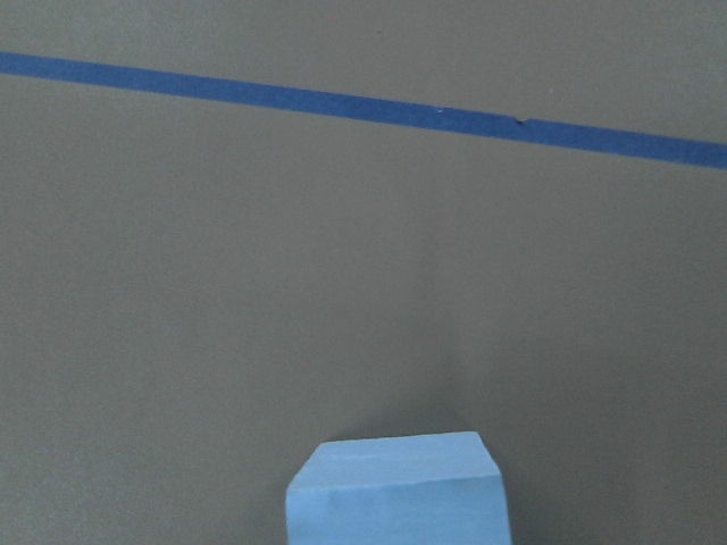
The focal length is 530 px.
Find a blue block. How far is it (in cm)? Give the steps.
Position in the image: (420, 488)
Opposite edges: (287, 488), (503, 488)
Size in pixels = 503 - 287 = 216 px
Actual size ~ 5.8 cm
Depth = focal length * actual size / size in pixels = 530 * 5.8 / 216 = 14.2 cm
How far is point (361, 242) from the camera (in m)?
0.22
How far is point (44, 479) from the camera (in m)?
0.22
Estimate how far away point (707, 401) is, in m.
0.20
